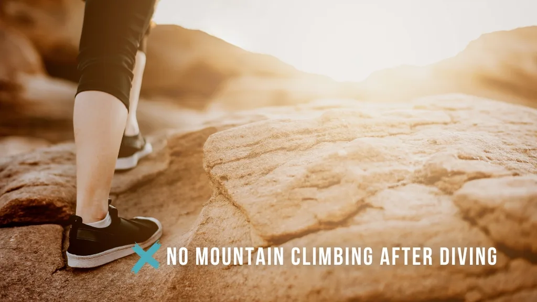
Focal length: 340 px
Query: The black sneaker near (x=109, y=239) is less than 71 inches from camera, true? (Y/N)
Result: Y
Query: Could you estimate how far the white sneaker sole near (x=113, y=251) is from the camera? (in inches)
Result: It's roughly 29.8 inches from the lens.
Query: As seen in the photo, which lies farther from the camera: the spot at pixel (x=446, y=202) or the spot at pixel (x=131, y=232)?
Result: The spot at pixel (x=131, y=232) is the farther one.
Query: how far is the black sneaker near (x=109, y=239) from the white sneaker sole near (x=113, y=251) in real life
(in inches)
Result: Looks like 1.5 inches.
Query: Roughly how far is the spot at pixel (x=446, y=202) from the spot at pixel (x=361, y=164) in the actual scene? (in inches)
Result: The distance is about 6.8 inches.
